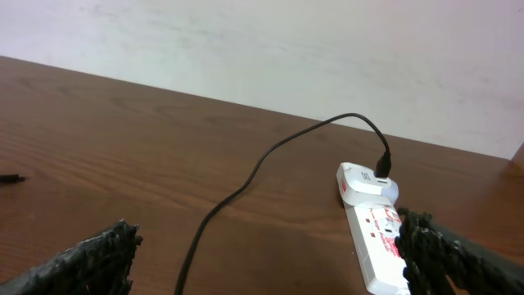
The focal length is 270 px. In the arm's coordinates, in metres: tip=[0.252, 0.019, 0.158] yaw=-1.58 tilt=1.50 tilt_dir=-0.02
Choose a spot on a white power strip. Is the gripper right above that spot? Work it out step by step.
White power strip: at (368, 192)
Where the gripper would land: below the picture
Error right in the picture ≈ 0.153 m
Error up in the picture ≈ 0.193 m
Picture right, in the arm's axes = (cos(yaw), sin(yaw)) = (cos(-1.58), sin(-1.58)) = (-0.009, -1.000)
Picture up, in the arm's axes = (-sin(yaw), cos(yaw)) = (1.000, -0.009)
Move = error right · picture right + error up · picture up = 0.153 · (-0.009, -1.000) + 0.193 · (1.000, -0.009) = (0.192, -0.155) m
Target = tip + move = (0.252, 0.019) + (0.192, -0.155) = (0.444, -0.136) m
Length of the move = √(0.192² + (-0.155)²) = 0.247 m
Lined up (within 0.02 m)? 0.247 ≥ 0.02, so no
